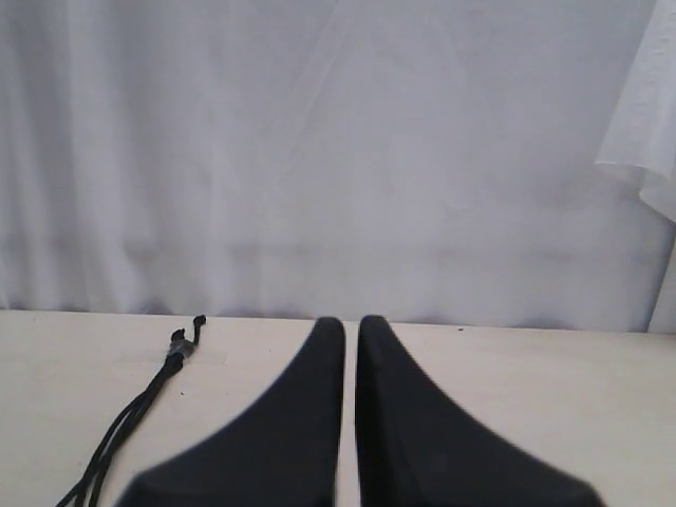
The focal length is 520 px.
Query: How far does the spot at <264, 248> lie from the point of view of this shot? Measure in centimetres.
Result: 76.1 centimetres.
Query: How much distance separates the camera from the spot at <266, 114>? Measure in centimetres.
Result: 69.2 centimetres.
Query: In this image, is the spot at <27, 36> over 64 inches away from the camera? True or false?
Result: False.
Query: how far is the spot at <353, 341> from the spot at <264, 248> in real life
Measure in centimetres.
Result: 18.5 centimetres.
